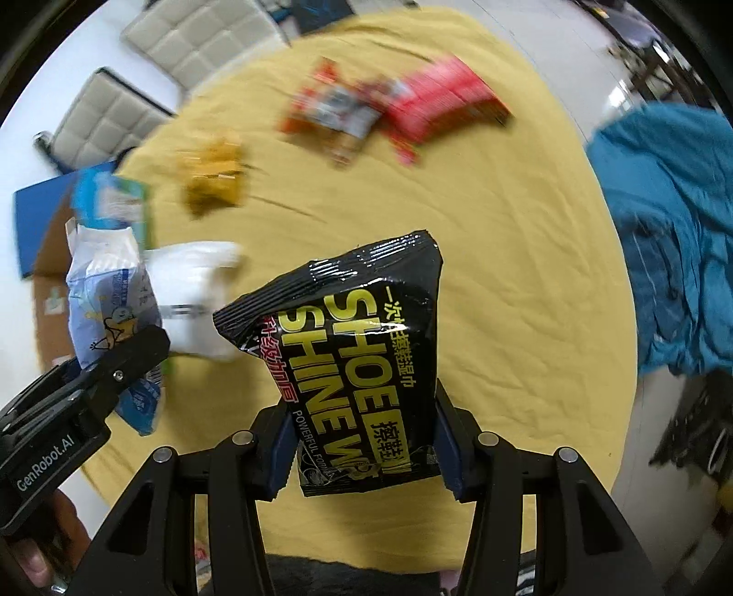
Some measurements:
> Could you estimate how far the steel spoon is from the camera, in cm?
Steel spoon not found.
> Is there a black shoe-shine wipes pack in this image? Reply YES or NO.
YES.
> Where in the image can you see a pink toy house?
Not visible.
> How far does the spot at pixel x=547, y=109 lie from the point of view of this shot, in cm?
14.7 centimetres.
